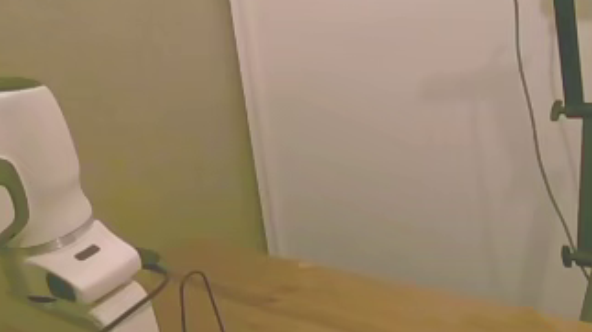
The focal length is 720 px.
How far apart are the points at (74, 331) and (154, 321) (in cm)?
7.9
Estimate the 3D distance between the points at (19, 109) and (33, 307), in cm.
20.7
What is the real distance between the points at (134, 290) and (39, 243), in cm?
8.7
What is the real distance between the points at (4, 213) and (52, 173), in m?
0.06
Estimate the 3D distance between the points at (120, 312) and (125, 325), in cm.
1.2
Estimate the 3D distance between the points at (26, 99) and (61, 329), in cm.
21.6
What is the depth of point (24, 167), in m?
0.56
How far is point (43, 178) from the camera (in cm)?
57.4
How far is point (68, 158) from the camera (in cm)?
59.3
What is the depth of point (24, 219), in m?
0.55
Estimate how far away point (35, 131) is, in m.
0.57
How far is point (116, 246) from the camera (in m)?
0.61
